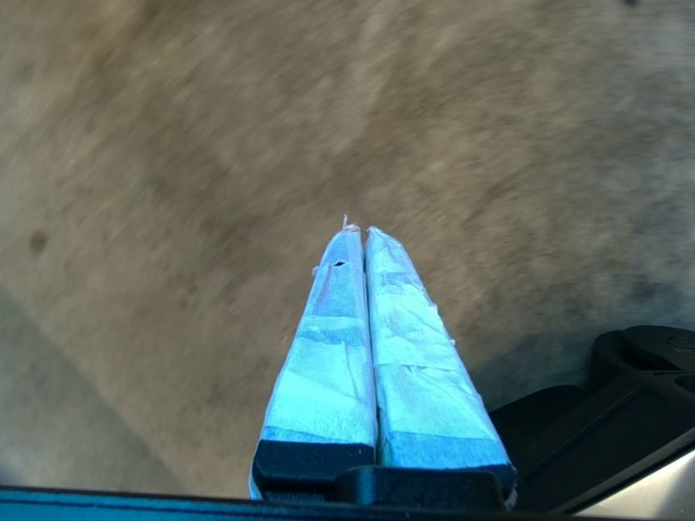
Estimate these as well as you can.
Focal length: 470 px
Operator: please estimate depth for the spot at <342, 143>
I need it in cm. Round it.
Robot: 47 cm
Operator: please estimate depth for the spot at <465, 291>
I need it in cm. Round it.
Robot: 51 cm
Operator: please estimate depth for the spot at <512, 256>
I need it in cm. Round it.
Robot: 50 cm
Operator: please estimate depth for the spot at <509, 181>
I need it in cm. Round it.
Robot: 48 cm
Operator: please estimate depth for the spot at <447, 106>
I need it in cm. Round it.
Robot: 46 cm
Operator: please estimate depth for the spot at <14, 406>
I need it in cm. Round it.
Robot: 52 cm
